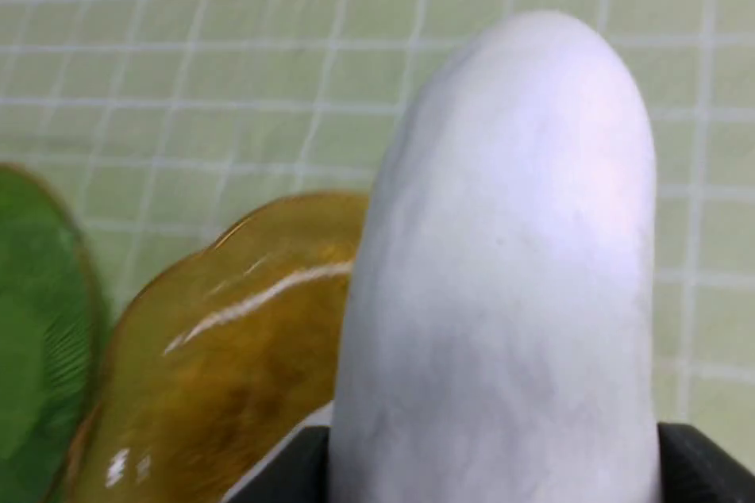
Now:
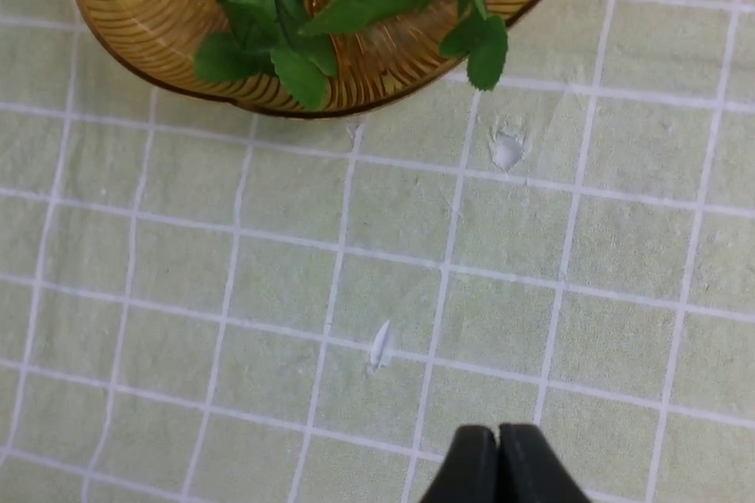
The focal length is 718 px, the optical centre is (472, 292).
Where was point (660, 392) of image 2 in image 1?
out of view
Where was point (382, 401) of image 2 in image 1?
out of view
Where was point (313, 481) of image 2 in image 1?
out of view
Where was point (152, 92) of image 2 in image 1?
out of view
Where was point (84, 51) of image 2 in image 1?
out of view
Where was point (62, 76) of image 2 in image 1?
out of view
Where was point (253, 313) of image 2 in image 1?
out of view
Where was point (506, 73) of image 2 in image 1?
out of view
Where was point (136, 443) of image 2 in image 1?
out of view
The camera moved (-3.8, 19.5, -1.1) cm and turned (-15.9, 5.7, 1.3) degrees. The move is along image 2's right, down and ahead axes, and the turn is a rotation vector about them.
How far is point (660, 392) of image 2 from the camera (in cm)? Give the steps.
Same point in image 1: out of view, so can't triangulate
Depth ≈ 28.7 cm
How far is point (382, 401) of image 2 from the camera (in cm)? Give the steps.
Same point in image 1: out of view, so can't triangulate
Depth ≈ 30.8 cm
